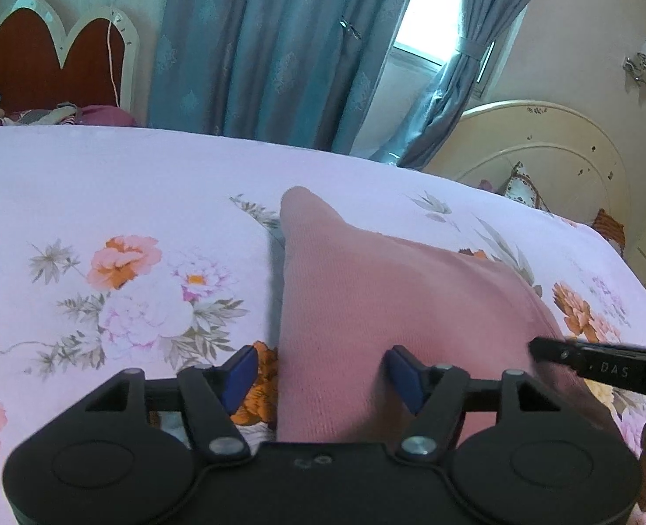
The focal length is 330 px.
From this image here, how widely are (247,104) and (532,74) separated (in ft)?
4.087

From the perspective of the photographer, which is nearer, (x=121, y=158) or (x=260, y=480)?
(x=260, y=480)

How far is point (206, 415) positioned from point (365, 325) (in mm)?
108

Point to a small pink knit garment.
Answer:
[353,294]

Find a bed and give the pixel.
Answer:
(112, 189)

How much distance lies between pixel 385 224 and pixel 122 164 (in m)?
0.304

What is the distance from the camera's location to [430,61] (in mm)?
1084

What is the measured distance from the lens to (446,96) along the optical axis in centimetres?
107.3

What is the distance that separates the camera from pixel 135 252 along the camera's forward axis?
0.215 meters

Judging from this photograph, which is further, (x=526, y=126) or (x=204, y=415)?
(x=526, y=126)

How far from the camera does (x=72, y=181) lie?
0.265 meters

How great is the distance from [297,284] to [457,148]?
1316mm

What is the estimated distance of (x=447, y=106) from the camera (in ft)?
3.568

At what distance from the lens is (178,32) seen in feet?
2.845

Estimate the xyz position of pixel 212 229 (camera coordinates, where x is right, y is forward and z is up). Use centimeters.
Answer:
(-9.1, 26.1, 2.8)

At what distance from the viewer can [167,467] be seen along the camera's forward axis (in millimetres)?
48

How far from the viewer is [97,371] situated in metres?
0.138

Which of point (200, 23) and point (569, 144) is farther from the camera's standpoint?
point (569, 144)

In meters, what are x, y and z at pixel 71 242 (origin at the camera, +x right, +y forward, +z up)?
(-0.198, 0.202, 0.018)
